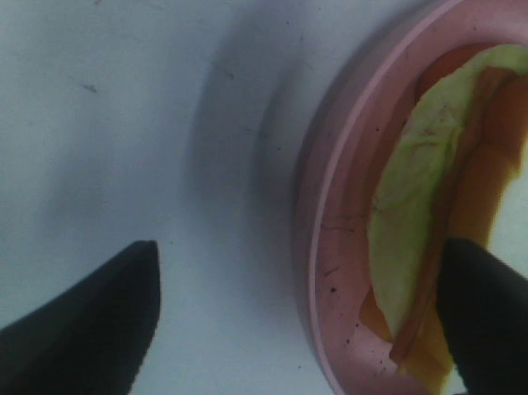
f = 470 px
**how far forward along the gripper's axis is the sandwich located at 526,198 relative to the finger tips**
2.1 inches forward.

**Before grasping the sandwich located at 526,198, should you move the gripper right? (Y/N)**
Y

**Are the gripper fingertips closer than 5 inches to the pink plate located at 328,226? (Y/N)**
Y

